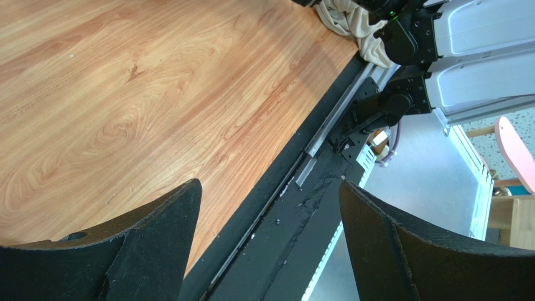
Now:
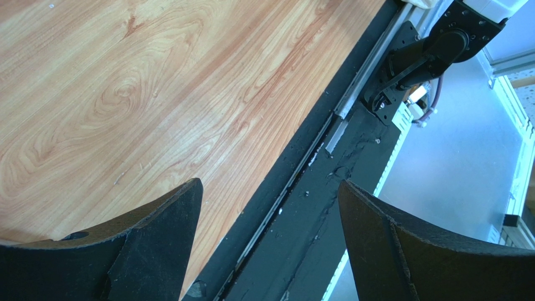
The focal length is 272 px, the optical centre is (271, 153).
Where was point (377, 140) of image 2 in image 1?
[342, 176]
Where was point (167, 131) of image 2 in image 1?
[156, 160]
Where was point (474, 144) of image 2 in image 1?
[434, 184]
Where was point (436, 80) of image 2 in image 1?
[395, 126]
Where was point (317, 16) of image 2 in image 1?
[291, 70]
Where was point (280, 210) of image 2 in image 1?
[252, 235]
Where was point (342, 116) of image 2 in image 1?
[312, 154]
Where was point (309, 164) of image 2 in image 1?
[280, 195]
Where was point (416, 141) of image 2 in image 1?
[378, 179]
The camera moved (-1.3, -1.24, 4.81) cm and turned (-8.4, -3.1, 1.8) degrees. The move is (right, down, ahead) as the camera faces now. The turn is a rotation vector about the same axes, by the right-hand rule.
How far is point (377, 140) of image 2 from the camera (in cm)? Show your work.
Same point in image 1: (342, 176)
Lens distortion: small
Without the rotation = (342, 176) rotated by (8.4, 3.1, -1.8) degrees = (358, 134)
Parallax in x = 358 - 377 = -19 px
Pixels from centre = 358 - 271 = 87 px
Depth = (focal length * move right - pixels from centre * move ahead) / parallax = (272 * (-1.3) - 87 * 4.81) / (-19) = (-353.6 - 418.47) / (-19) = -772.07 / (-19) = 40.6 cm
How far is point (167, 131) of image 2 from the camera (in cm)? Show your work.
Same point in image 1: (156, 160)
Lens distortion: small
Without the rotation = (156, 160) rotated by (8.4, 3.1, -1.8) degrees = (172, 124)
Parallax in y = 124 - 131 = -7 px, too small to triangulate
Depth by eye: about 26.6 cm
